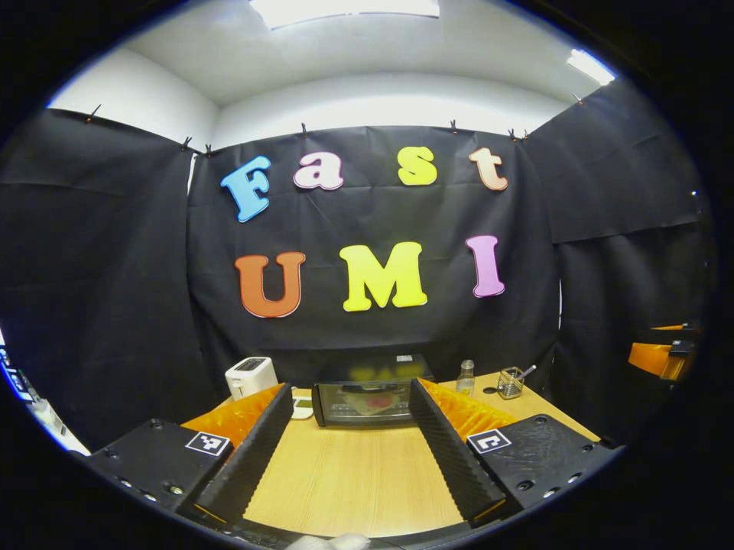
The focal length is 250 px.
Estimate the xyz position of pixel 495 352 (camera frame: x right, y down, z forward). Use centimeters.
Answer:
(56.3, 37.7, 91.2)

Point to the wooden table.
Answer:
[348,481]

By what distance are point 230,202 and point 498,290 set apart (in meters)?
1.263

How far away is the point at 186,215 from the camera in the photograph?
0.834 m

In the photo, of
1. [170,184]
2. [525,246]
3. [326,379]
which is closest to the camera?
[326,379]

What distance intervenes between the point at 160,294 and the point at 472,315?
4.039 feet

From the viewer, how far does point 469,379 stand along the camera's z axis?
59.7cm

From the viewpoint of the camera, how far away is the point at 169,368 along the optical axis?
0.636 metres

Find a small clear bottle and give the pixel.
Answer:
(466, 376)

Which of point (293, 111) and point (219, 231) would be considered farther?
point (293, 111)

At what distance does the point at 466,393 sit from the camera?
585 millimetres

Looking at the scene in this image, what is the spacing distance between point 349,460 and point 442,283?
785mm

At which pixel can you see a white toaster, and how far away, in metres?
(251, 376), 0.630 metres

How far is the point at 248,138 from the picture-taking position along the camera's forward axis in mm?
1019

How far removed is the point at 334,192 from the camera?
99.2 cm

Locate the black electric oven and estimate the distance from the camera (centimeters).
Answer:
(363, 401), 56.4 centimeters

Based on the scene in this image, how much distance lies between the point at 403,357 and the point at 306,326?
40.7 centimetres

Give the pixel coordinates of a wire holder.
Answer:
(511, 382)

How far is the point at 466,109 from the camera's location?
3.388 ft

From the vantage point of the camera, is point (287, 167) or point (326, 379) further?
point (287, 167)

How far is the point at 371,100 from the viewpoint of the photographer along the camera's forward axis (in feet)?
3.409

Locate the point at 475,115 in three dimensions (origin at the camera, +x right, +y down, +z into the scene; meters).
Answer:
(0.654, -1.059, 1.032)
